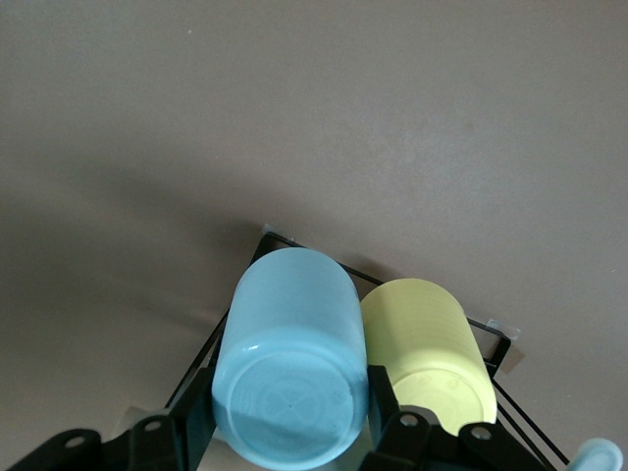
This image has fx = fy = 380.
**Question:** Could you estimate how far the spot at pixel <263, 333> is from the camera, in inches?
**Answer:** Estimated at 5.4 inches.

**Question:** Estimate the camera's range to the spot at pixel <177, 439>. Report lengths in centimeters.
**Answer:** Somewhere near 11.3 centimeters.

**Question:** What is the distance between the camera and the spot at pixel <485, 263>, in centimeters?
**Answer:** 32.4 centimeters from the camera.

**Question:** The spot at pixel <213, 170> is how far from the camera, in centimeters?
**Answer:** Depth: 30.5 centimeters.

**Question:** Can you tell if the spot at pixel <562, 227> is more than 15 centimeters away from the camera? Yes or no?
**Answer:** yes

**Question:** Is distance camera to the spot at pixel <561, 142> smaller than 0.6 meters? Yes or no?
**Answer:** yes

